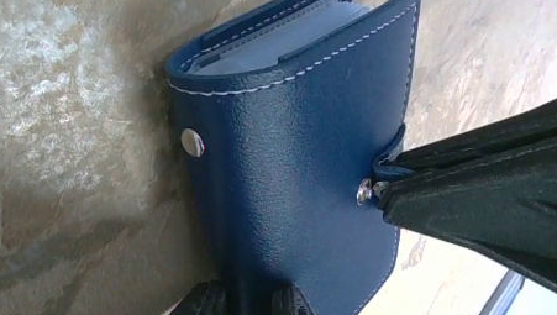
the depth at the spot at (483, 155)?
6 inches
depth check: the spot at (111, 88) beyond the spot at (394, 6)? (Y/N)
N
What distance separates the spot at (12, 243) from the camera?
4 inches
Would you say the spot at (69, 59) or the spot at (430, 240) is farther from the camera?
the spot at (430, 240)
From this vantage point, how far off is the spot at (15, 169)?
4 inches
